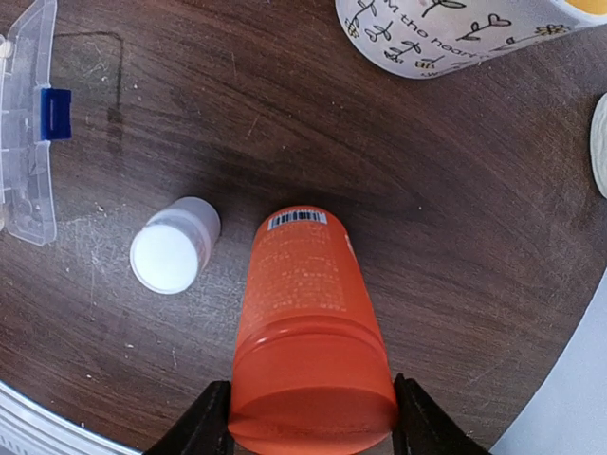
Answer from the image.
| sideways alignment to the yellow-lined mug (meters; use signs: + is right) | 0.042 |
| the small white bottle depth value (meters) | 0.113 |
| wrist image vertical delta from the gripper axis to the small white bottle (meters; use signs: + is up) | 0.033 |
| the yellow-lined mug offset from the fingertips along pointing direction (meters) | 0.069 |
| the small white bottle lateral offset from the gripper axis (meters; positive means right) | -0.053 |
